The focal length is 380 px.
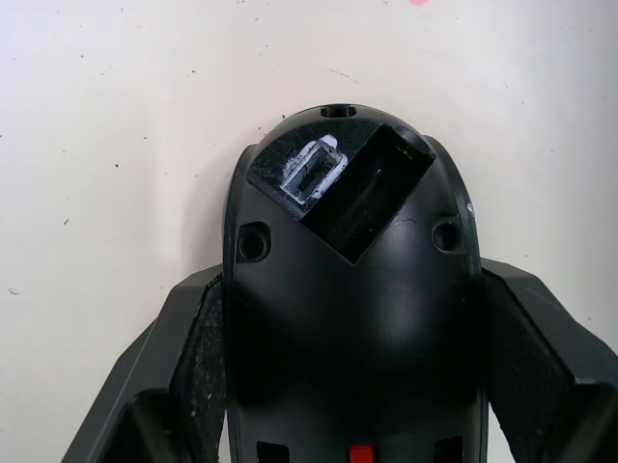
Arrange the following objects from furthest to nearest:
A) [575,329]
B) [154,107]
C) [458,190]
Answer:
[154,107], [458,190], [575,329]

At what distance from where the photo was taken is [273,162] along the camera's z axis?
0.269 ft

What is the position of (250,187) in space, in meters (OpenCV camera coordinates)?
(-0.013, -0.010, 0.082)

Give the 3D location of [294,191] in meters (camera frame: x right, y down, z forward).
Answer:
(-0.003, -0.009, 0.081)

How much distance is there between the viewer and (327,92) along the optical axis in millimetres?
109

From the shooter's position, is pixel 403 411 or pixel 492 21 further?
pixel 492 21

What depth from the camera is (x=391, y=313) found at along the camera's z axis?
0.08 metres

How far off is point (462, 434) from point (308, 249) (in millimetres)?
50

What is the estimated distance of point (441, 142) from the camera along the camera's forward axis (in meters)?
0.11

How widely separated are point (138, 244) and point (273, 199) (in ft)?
0.15

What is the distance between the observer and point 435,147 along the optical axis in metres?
0.09

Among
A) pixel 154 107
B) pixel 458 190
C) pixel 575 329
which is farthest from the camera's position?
pixel 154 107

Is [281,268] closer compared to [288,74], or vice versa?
[281,268]

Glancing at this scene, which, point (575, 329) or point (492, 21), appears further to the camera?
point (492, 21)

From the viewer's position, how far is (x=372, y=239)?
0.08 meters

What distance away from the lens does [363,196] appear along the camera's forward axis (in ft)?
0.27

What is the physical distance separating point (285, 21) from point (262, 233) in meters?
0.07

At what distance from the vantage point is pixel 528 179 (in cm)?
10.4

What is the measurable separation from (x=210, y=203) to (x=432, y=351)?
0.07 metres

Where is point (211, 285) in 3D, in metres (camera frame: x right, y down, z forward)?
(-0.020, 0.010, 0.079)

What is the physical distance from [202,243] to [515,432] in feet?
0.27

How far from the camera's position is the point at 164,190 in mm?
105
